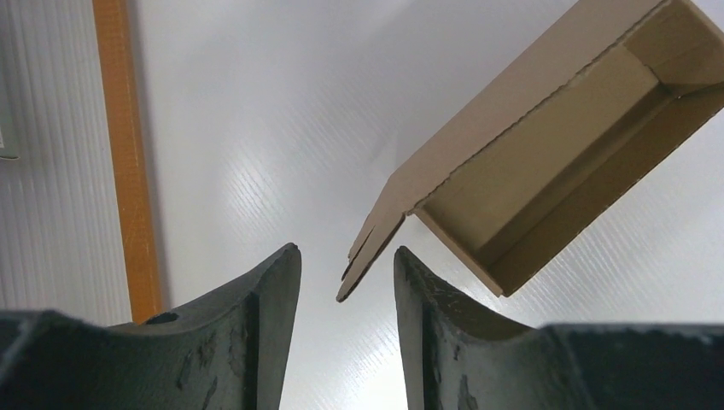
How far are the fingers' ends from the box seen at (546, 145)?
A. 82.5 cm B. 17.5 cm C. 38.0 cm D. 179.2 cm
B. 17.5 cm
